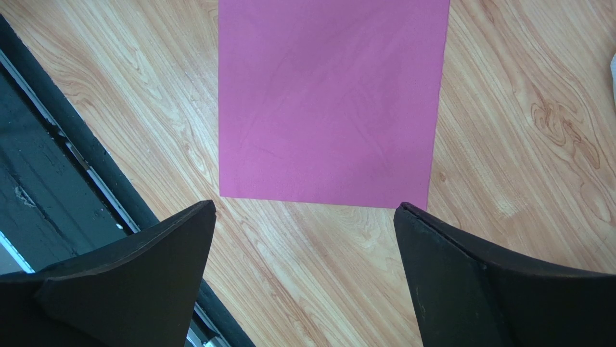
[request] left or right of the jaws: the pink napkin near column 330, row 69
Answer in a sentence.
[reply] The lateral correction needed for the pink napkin near column 330, row 69 is to the right.
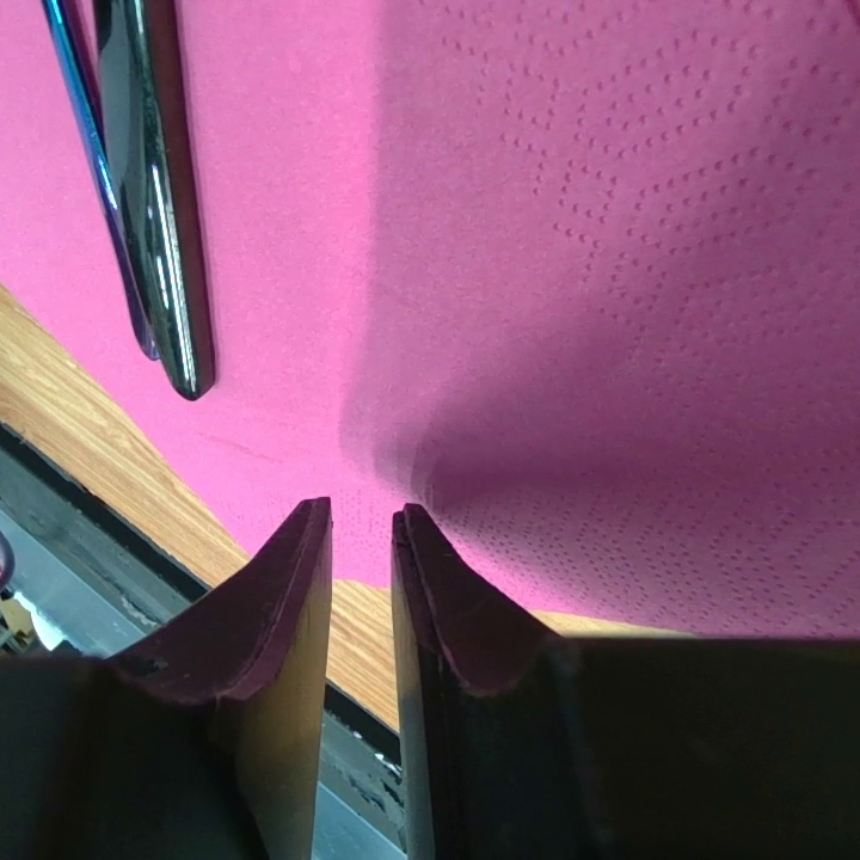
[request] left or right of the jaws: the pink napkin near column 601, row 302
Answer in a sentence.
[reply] The lateral correction needed for the pink napkin near column 601, row 302 is to the right.
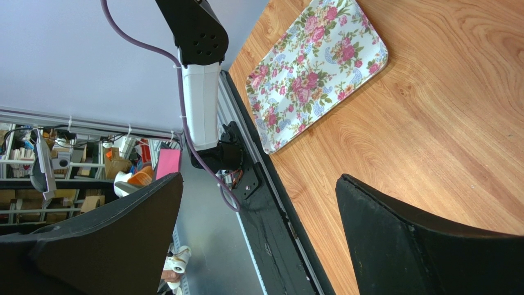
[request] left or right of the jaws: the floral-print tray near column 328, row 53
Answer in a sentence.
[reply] The lateral correction needed for the floral-print tray near column 328, row 53 is to the right.
